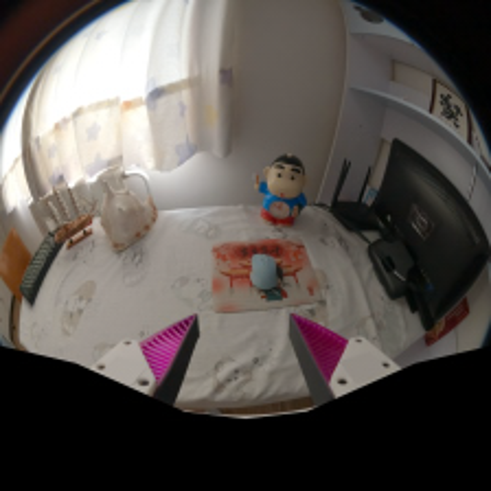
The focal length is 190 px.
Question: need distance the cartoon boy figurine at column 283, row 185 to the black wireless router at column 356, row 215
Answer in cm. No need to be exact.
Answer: Measured point to point, the cartoon boy figurine at column 283, row 185 and the black wireless router at column 356, row 215 are 36 centimeters apart.

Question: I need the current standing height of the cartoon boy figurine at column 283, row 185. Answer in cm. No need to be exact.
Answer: In this pose, the height of the cartoon boy figurine at column 283, row 185 is 21 centimeters.

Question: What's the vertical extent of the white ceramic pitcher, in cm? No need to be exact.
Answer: The white ceramic pitcher rises 15 centimeters from the table.

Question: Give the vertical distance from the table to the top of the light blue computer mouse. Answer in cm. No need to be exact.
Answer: Measured up from the table, the highest point of the light blue computer mouse is at 4 centimeters.

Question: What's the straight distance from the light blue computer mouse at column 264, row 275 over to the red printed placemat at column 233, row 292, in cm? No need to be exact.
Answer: Measured in 3D, the distance from the light blue computer mouse at column 264, row 275 to the red printed placemat at column 233, row 292 is 8 centimeters.

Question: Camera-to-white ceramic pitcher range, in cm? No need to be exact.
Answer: The white ceramic pitcher lies at roughly 45 centimeters from the camera.

